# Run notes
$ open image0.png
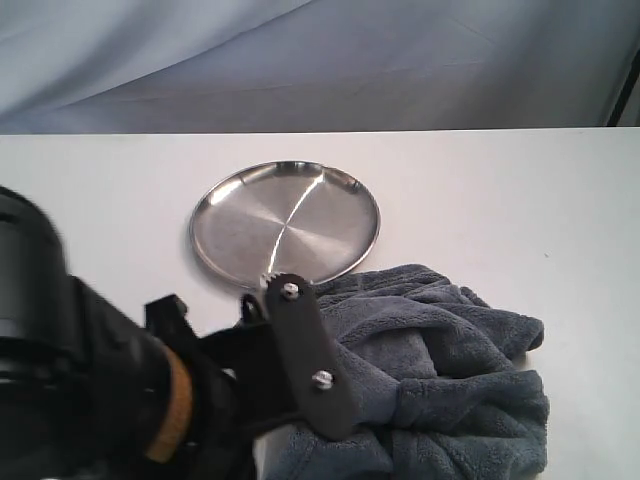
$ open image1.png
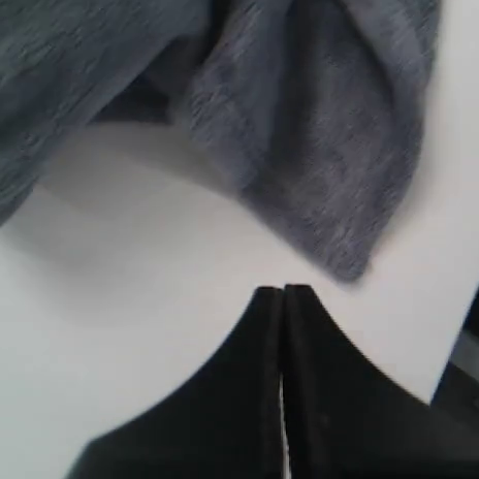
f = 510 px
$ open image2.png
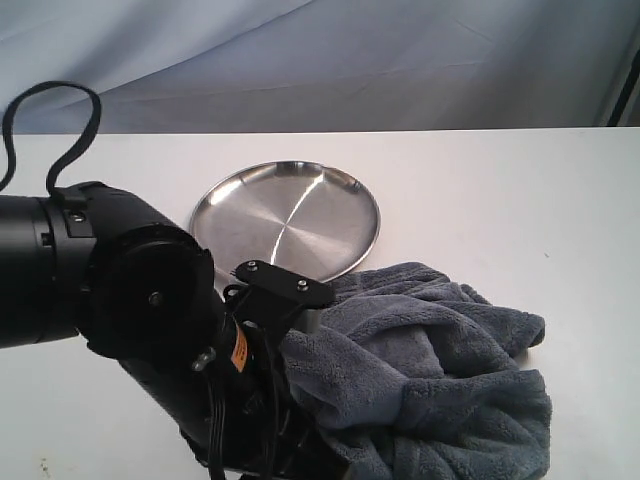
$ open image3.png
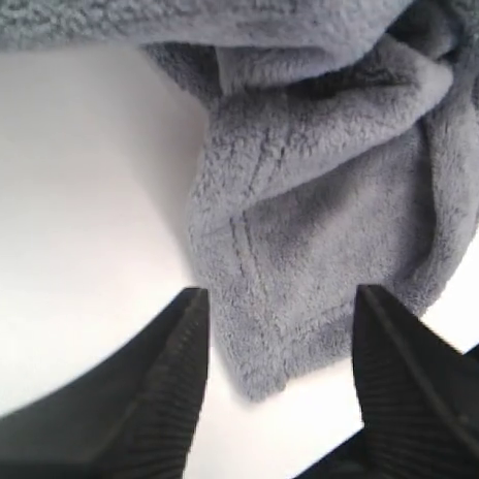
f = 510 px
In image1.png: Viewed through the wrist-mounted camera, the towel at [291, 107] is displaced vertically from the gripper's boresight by 3.2 cm up.
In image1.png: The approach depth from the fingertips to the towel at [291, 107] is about 14.4 cm.
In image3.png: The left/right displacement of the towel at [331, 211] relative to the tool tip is 1.9 cm to the right.
